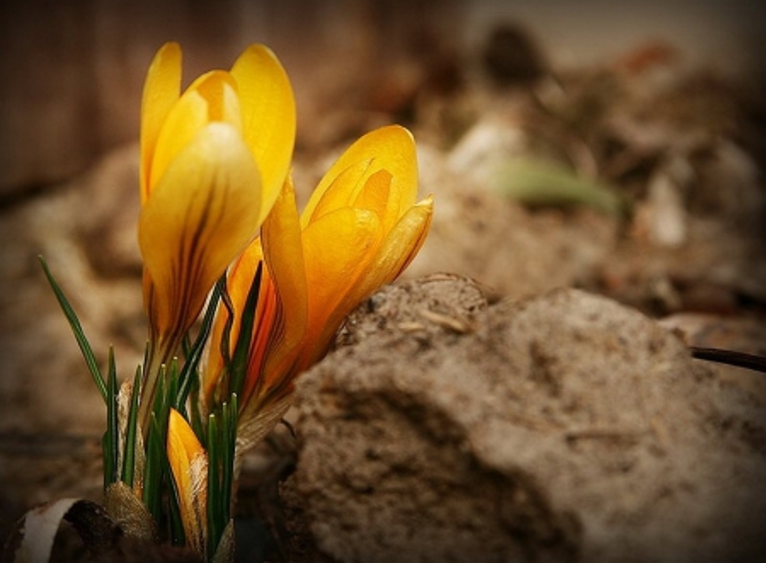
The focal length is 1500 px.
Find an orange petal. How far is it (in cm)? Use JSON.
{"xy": [189, 478], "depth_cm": 24.8}
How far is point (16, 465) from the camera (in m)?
0.383
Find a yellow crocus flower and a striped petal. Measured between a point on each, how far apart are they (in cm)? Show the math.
Yellow crocus flower: at (203, 182), depth ≈ 22.6 cm
Striped petal: at (198, 223), depth ≈ 23.1 cm
Gap in the image plane ≈ 0.6 cm
Depth gap = 23.1 - 22.6 = 0.5 cm
Total distance = √(gap in the image plane² + depth gap²) = √(0.6² + 0.5²) = 0.8 cm
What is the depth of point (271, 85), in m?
0.244
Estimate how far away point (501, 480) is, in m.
0.223
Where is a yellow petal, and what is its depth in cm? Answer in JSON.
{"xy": [285, 286], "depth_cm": 24.5}
